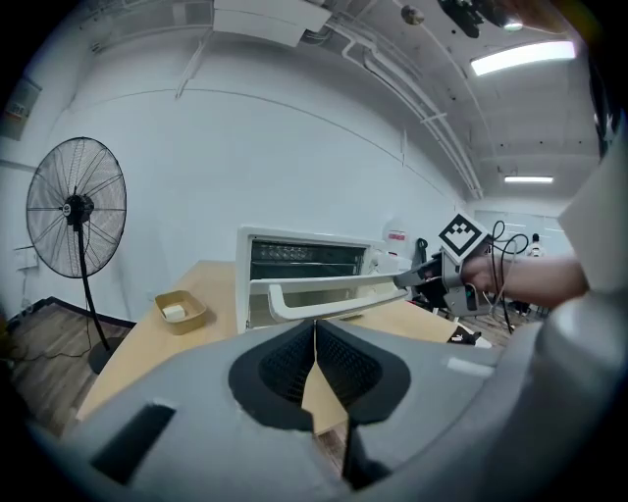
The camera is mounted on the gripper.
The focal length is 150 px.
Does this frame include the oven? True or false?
true
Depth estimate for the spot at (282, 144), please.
~42.3 inches
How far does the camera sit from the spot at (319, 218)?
~51.6 inches
